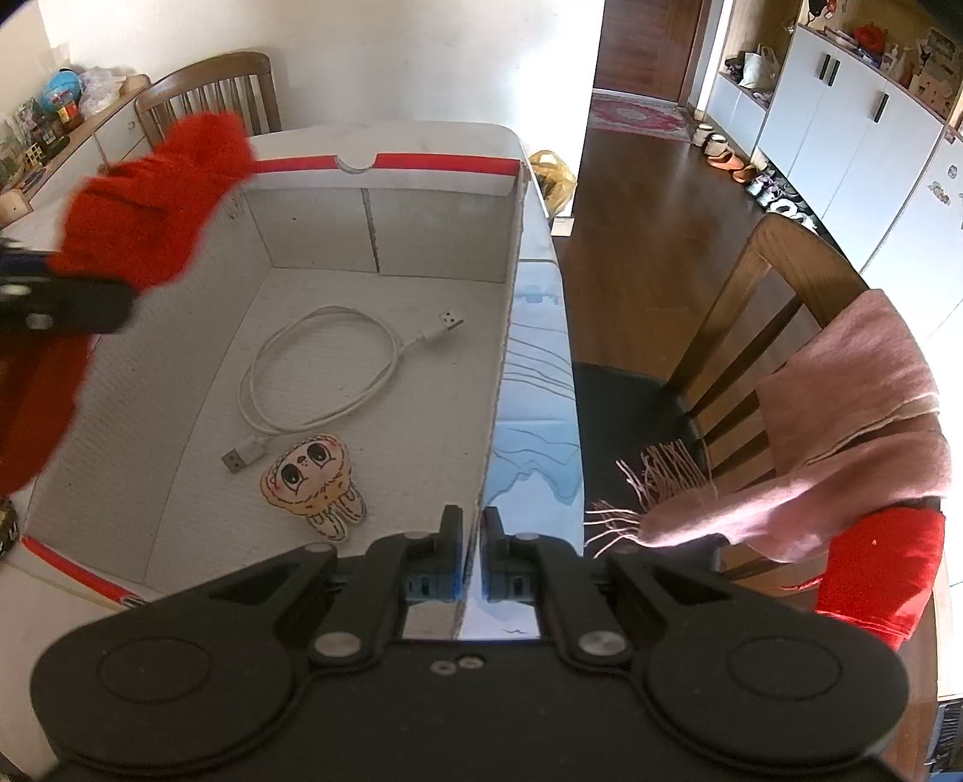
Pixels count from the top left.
toward the cloth located at (135, 224), the camera-relative depth direction for the cartoon-face sticker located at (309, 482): closer
The cloth located at (135, 224), as compared with the cartoon-face sticker, is found further to the left in the image.
Considering only the image's vertical axis, the way the cloth located at (135, 224) lies from the cartoon-face sticker is up.
